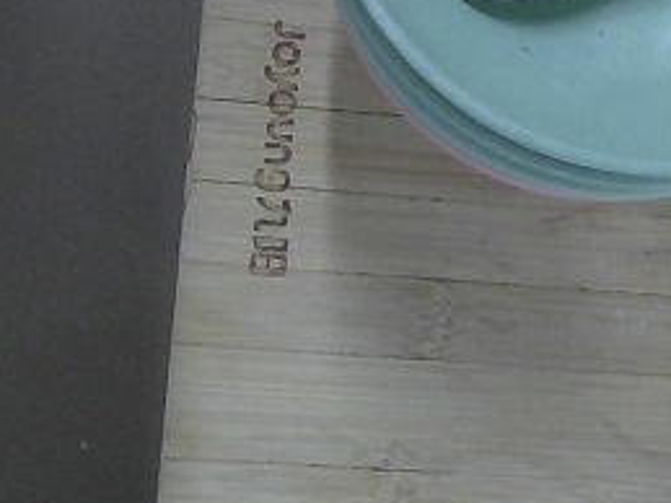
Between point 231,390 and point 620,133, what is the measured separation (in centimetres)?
13.8

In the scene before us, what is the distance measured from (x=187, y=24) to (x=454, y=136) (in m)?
0.120

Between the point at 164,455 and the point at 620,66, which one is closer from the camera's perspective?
the point at 620,66

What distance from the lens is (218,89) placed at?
0.340 metres

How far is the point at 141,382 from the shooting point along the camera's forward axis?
35.0cm

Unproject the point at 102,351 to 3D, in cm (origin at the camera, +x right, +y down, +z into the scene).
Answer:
(-6.4, 2.7, 35.0)

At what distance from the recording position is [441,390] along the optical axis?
34.1cm

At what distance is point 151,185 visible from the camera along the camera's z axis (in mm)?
348

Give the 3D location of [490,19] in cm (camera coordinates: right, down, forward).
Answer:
(3.7, -5.5, 27.9)

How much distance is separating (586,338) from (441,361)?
0.042 m

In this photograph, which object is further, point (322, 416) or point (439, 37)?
point (322, 416)

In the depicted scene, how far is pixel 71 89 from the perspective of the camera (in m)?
0.348

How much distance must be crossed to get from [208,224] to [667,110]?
0.136 meters

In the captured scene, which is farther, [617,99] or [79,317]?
[79,317]

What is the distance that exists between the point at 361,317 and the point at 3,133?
11.3cm

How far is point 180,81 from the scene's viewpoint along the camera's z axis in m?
0.347

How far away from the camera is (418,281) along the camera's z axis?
1.117 ft

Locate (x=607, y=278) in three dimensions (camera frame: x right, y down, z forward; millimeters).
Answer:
(78, 8, 339)

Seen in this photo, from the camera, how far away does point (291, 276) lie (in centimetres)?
34.1

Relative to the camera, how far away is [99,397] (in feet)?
1.148

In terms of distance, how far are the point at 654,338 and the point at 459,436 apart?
62mm
